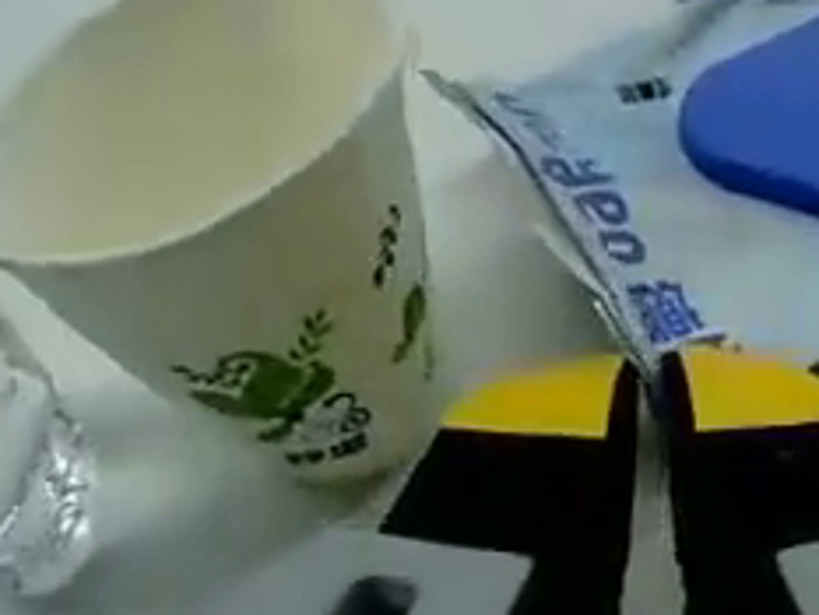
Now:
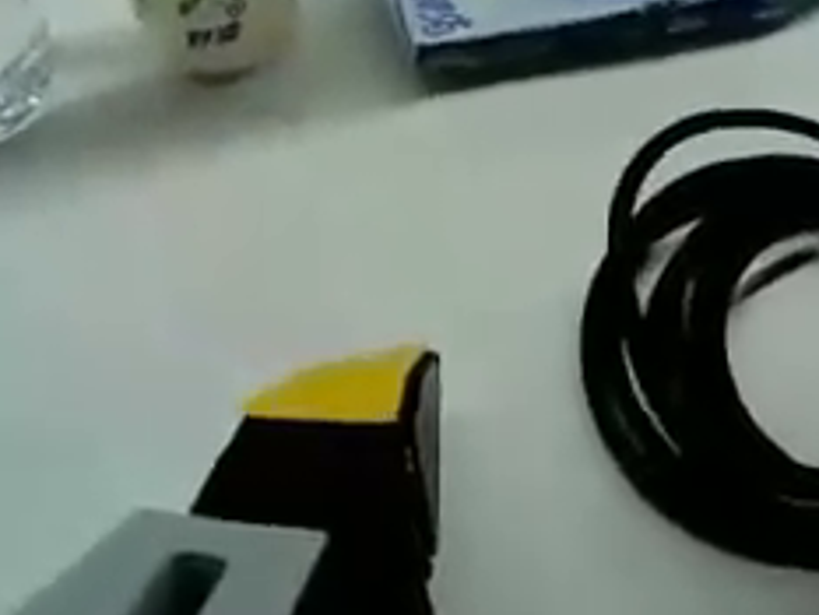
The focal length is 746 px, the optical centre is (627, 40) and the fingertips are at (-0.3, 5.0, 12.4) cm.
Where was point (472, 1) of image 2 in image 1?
[722, 296]
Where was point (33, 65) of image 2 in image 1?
[66, 464]
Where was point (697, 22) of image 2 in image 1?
out of view
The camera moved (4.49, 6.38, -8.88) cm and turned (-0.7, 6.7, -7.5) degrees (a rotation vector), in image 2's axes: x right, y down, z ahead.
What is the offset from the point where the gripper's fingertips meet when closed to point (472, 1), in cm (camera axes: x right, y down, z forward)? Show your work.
Match in image 1: (722, 296)
Lens distortion: small
With the camera's turn undone = (722, 296) rotated by (0.7, -6.7, 7.5) degrees = (601, 289)
Shift in y = 289 - 1 = 288 px
Pixels from centre = 289 - 40 = 249 px
Depth = (focal length * move down - pixels from centre * move ahead) / shift = (746 * 6.38 - 249 * (-8.88)) / 288 = (4759.48 - (-2211.12)) / 288 = 6970.6 / 288 = 24.2 cm
Right of the camera = (x - centre x) * depth / focal length = (472 - 627) * 24.2 / 746 = -5.0 cm
Down from the camera = (y - centre y) * depth / focal length = (1 - 40) * 24.2 / 746 = -1.3 cm
From the fingertips = (right, down, depth) - fingertips = (-5.0, -1.3, 24.2) - (-0.3, 5.0, 12.4) = (-4.7, -6.3, 11.8) cm
Between the fingers? no
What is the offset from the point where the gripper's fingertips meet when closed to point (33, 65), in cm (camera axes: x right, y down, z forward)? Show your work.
Match in image 1: (66, 464)
Lens distortion: too large to triangulate
Estimated depth ~ 16.9 cm
Right of the camera ~ -17.7 cm
Down from the camera ~ 0.7 cm
From the fingertips = (right, down, depth) - fingertips = (-17.7, 0.7, 16.9) - (-0.3, 5.0, 12.4) = (-17.4, -4.3, 4.5) cm
Between the fingers? no
